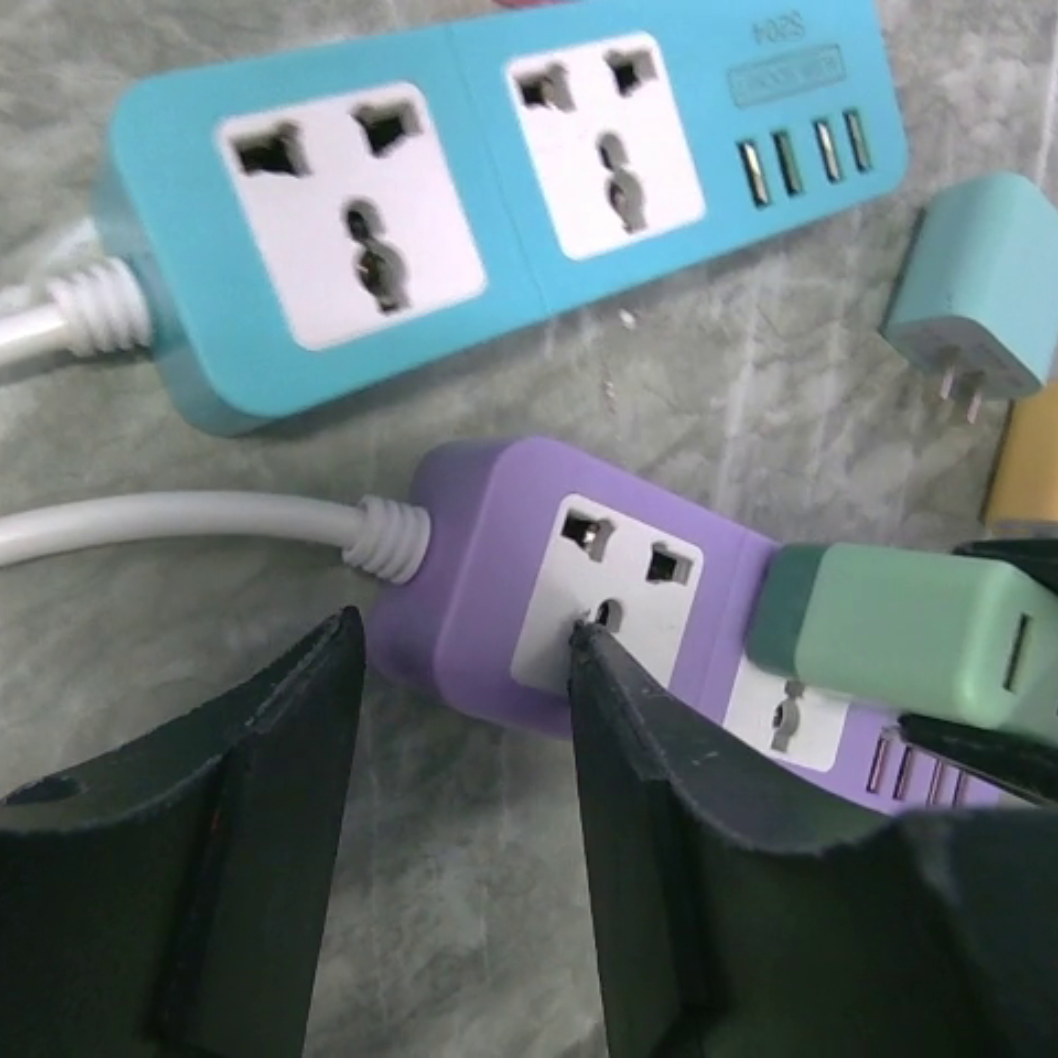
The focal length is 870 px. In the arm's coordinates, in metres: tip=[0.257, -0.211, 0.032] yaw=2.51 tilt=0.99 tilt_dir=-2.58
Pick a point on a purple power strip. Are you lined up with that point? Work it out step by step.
Purple power strip: pixel (444, 629)
Spot straight below the gripper: (463, 637)
Gap right in the image ≈ -0.009 m
Gap up in the image ≈ 0.002 m
Image right, in the arm's axes = (cos(yaw), sin(yaw)) = (cos(2.51), sin(2.51)) = (-0.807, 0.590)
Image up, in the arm's axes = (-sin(yaw), cos(yaw)) = (-0.590, -0.807)
Move = gap right * image right + gap up * image up = -0.009 * (-0.807, 0.590) + 0.002 * (-0.590, -0.807) = (0.006, -0.007) m
Target = tip + move = (0.257, -0.211) + (0.006, -0.007) = (0.263, -0.218) m
Distance to move = sqrt(0.006^2 + (-0.007)^2) = 0.009 m
Lined up (within 0.02 m)? 0.009 < 0.02, so yes
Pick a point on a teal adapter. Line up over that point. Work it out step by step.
Teal adapter: pixel (948, 638)
Spot straight below the gripper: (463, 637)
Gap right in the image ≈ 0.053 m
Gap up in the image ≈ 0.003 m
Image right, in the arm's axes = (cos(yaw), sin(yaw)) = (cos(2.51), sin(2.51)) = (-0.807, 0.590)
Image up, in the arm's axes = (-sin(yaw), cos(yaw)) = (-0.590, -0.807)
Move = gap right * image right + gap up * image up = 0.053 * (-0.807, 0.590) + 0.003 * (-0.590, -0.807) = (-0.045, 0.029) m
Target = tip + move = (0.257, -0.211) + (-0.045, 0.029) = (0.212, -0.182) m
Distance to move = sqrt((-0.045)^2 + 0.029^2) = 0.054 m
Lined up to begin with (within 0.02 m)? 0.054 >= 0.02, so no
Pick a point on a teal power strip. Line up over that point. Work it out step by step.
Teal power strip: pixel (336, 214)
Spot straight below the gripper: (463, 637)
Gap right in the image ≈ -0.028 m
Gap up in the image ≈ 0.065 m
Image right, in the arm's axes = (cos(yaw), sin(yaw)) = (cos(2.51), sin(2.51)) = (-0.807, 0.590)
Image up, in the arm's axes = (-sin(yaw), cos(yaw)) = (-0.590, -0.807)
Move = gap right * image right + gap up * image up = -0.028 * (-0.807, 0.590) + 0.065 * (-0.590, -0.807) = (-0.016, -0.069) m
Target = tip + move = (0.257, -0.211) + (-0.016, -0.069) = (0.241, -0.280) m
Distance to move = sqrt((-0.016)^2 + (-0.069)^2) = 0.071 m
Lined up to begin with (within 0.02 m)? 0.071 >= 0.02, so no
